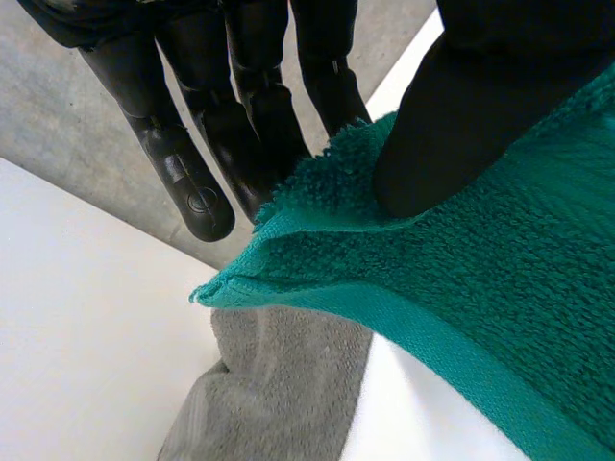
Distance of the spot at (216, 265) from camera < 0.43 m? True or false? False.
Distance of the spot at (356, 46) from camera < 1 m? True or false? True.
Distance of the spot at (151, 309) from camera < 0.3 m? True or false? False.
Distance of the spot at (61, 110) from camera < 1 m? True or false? True.
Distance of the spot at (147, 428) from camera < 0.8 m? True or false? True.
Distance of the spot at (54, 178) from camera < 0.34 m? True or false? False.
